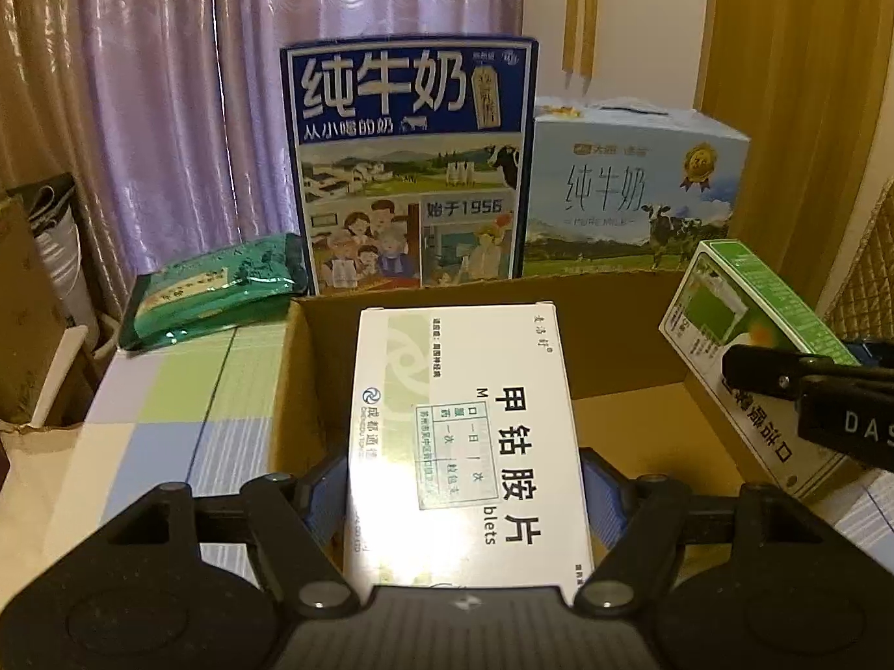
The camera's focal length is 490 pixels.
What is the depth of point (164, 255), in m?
1.316
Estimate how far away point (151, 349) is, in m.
0.445
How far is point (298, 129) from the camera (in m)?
0.383
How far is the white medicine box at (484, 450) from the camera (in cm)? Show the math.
True size ≈ 6.8 cm
Edge pixels: (349, 449), (577, 452)
Size in the image = √((577 − 349)² + (452 − 449)²) = 228 px
Distance = focal length × true size / size in the image = 490 × 6.8 / 228 = 14.6 cm
